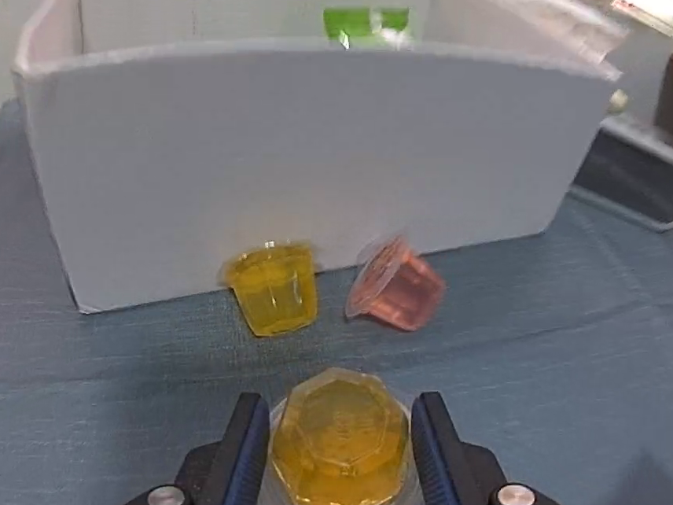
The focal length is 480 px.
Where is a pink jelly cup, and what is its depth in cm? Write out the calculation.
Position in the image: (395, 283)
Endpoints: (379, 322), (418, 255)
Size in pixels = sqrt((418 - 379)^2 + (322 - 255)^2) = 78 px
Real size: about 3.4 cm
Distance = focal length * real size / size in pixels = 480 * 3.4 / 78 = 20.9 cm
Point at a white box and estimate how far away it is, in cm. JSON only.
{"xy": [303, 162], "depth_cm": 18.9}
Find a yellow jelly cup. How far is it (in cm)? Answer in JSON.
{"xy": [336, 451], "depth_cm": 10.7}
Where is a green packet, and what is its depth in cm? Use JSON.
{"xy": [365, 24], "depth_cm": 27.6}
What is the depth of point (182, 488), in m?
0.082
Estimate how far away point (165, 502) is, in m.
0.077
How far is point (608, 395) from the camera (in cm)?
21.9
